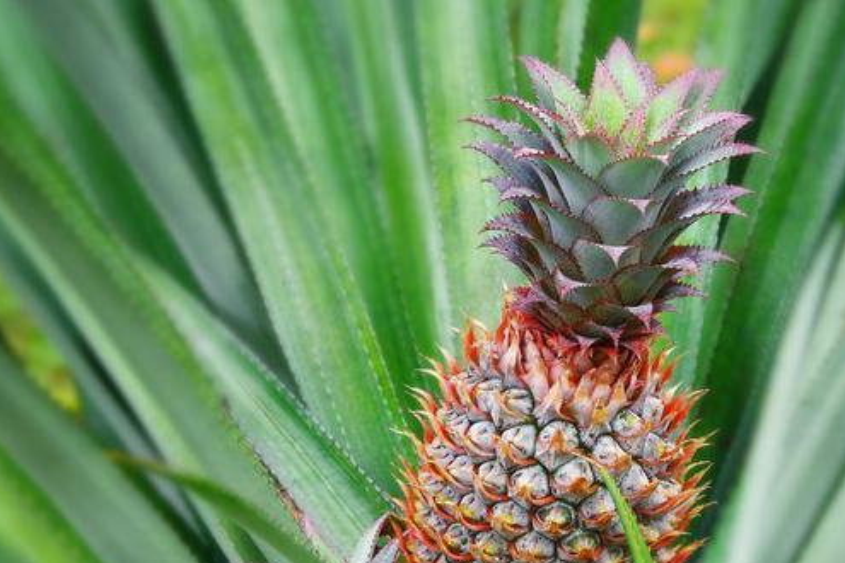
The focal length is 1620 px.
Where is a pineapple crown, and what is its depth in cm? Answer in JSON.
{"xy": [608, 193], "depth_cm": 64.0}
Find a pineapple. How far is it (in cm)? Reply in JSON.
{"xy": [567, 389], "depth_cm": 66.5}
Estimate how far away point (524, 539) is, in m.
0.67
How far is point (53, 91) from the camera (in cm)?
75.3
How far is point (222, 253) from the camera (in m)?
0.79
